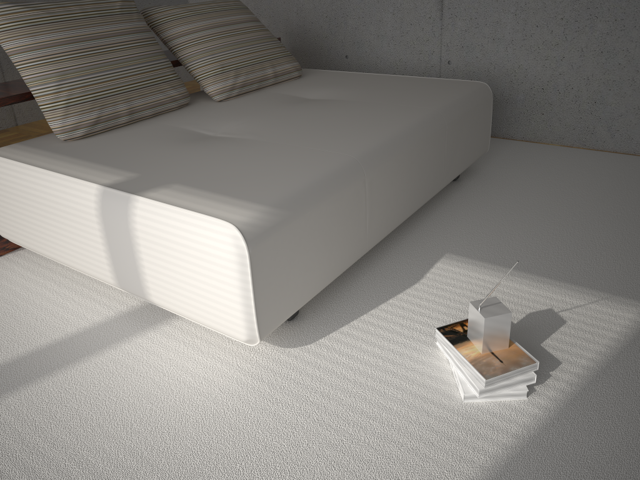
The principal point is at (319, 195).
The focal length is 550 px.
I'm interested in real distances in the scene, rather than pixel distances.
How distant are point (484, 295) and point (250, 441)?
105 centimetres

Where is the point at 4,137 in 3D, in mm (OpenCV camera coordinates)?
(-2621, -481, 4583)

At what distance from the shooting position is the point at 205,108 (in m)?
2.94

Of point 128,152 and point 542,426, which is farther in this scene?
point 128,152

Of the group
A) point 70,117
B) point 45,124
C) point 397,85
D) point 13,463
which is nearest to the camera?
point 13,463

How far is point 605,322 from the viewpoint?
75.4 inches

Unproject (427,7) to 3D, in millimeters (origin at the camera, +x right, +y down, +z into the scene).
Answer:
(749, -1313, 3860)

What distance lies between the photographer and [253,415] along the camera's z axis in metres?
1.61

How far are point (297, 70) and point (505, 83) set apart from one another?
142cm

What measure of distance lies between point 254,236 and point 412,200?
3.52 feet

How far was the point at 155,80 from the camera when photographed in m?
2.80

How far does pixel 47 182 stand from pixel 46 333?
1.85ft

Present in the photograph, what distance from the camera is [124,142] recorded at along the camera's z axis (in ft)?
7.95

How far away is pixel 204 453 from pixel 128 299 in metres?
0.90

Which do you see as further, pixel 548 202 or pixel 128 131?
pixel 548 202

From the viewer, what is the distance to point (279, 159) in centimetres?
210

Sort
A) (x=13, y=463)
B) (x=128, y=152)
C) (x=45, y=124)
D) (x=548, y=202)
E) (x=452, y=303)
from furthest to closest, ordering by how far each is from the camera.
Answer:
(x=45, y=124), (x=548, y=202), (x=128, y=152), (x=452, y=303), (x=13, y=463)

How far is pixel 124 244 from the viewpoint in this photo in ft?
6.35

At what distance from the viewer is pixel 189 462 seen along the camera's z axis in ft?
4.81

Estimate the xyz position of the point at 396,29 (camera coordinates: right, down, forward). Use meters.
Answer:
(0.56, -1.22, 4.05)

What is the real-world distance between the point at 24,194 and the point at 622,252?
250 cm

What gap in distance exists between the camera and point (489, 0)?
3605 millimetres

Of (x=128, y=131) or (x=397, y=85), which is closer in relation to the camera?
(x=128, y=131)
